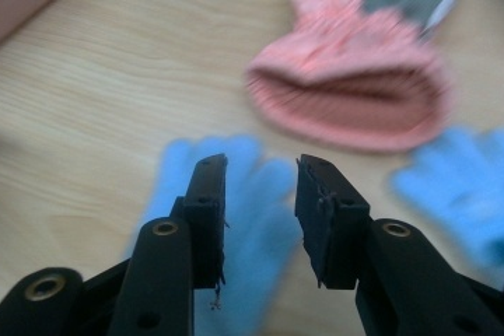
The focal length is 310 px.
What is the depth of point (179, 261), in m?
0.062
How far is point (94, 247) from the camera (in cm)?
15.5
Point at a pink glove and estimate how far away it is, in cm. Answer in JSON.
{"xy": [349, 83], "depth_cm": 14.3}
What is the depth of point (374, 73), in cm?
13.4
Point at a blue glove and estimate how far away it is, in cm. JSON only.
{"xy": [262, 234], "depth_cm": 14.2}
